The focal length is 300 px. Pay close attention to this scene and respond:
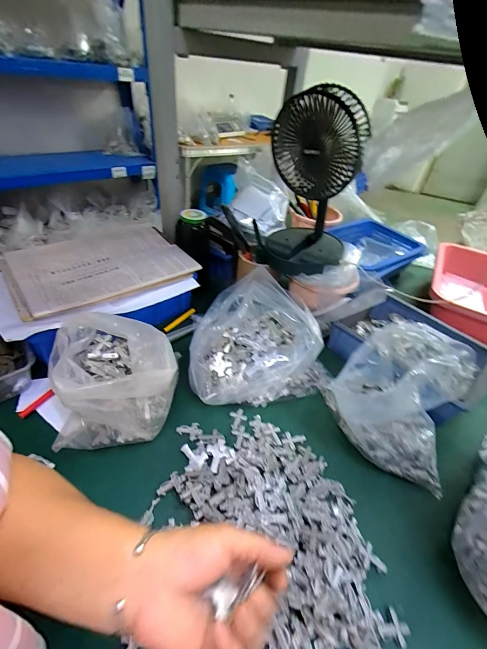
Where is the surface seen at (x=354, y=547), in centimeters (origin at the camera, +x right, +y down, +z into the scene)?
(12.3, 24.5, 33.5)

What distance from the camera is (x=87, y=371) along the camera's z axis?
38.4cm

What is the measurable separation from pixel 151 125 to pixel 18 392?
214.4 centimetres

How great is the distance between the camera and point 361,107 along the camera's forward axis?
441mm

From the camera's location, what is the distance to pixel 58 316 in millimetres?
431

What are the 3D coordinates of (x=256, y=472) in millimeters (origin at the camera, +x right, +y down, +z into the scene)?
(15, 178, 366)

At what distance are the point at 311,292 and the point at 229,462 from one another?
351mm

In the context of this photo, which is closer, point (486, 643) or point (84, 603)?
point (84, 603)

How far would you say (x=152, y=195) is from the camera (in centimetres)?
206.2

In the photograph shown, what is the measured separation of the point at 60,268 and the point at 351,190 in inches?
30.06

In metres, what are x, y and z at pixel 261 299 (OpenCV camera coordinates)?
(0.029, -0.041, 0.508)

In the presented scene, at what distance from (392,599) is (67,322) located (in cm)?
49.5

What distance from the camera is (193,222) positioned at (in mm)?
573

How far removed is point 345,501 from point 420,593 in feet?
0.348

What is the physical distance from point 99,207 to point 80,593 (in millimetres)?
2304

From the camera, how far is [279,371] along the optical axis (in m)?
0.415

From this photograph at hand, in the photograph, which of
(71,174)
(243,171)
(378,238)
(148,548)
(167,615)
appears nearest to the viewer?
(167,615)

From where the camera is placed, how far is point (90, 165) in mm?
1902

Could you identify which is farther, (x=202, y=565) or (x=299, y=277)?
(x=299, y=277)

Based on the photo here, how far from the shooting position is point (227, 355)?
0.468 m

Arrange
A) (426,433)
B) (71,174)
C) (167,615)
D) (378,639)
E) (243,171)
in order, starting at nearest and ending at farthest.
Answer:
1. (167,615)
2. (378,639)
3. (426,433)
4. (243,171)
5. (71,174)

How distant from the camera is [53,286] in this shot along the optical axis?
47.5 centimetres
